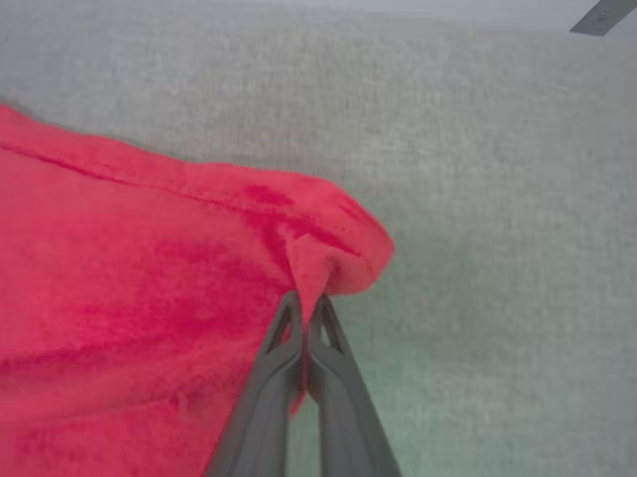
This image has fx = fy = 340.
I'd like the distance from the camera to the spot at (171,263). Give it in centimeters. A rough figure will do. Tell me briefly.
It's about 14 centimeters away.
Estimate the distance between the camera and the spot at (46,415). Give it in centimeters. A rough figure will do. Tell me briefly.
The camera is 11 centimeters from the spot at (46,415).
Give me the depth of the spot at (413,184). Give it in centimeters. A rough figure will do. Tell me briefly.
Approximately 16 centimeters.
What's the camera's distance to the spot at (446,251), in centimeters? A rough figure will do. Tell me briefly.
Its depth is about 15 centimeters.
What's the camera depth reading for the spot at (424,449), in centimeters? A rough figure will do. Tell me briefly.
Estimated at 13 centimeters.
